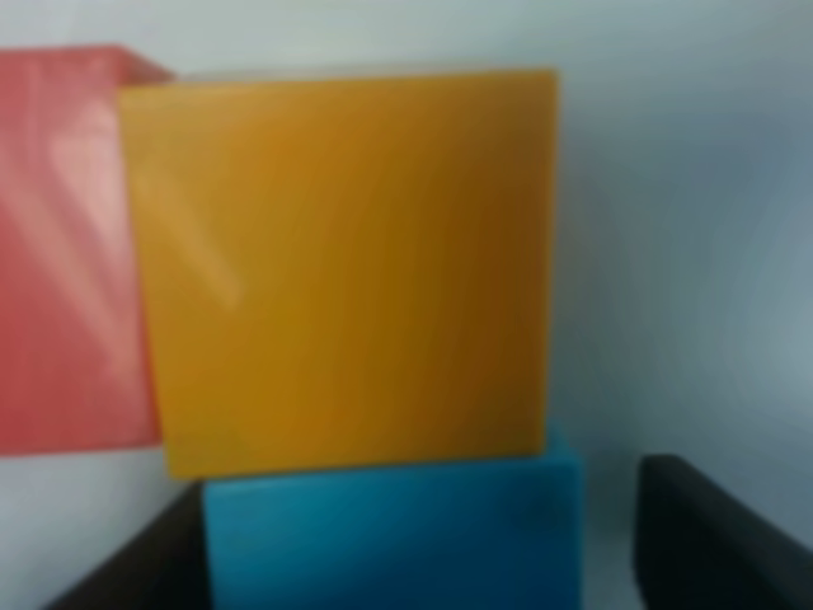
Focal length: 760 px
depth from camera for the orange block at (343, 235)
Approx. 3.6 inches
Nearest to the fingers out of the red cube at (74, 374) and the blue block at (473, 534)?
The blue block
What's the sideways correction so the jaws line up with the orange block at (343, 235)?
Left: 0.5 inches
